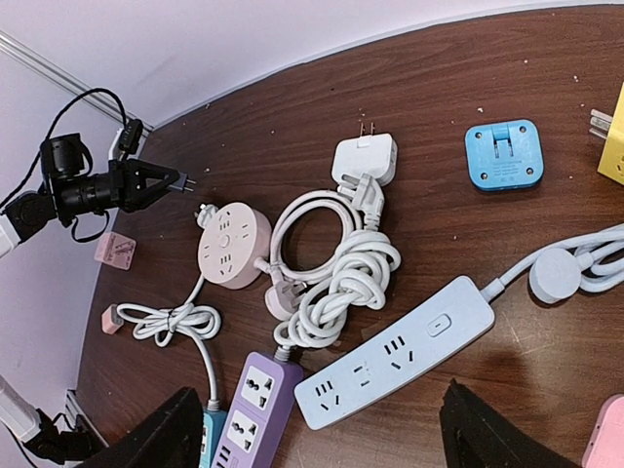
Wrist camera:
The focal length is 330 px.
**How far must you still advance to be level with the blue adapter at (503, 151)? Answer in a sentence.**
The fingertips would come level with the blue adapter at (503, 151) after a forward move of 7.2 in.

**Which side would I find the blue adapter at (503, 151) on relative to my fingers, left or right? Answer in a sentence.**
The blue adapter at (503, 151) is positioned to the gripper's right.

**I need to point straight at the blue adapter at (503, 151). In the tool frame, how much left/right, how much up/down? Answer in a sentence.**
To line the gripper up with the blue adapter at (503, 151) in its own frame, it should move 6.0 in right and 2.1 in up.

